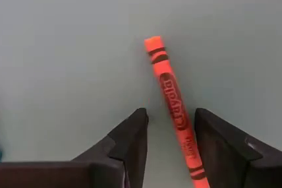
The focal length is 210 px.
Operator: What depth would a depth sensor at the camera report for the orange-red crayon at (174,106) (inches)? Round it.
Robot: Approx. 4 inches
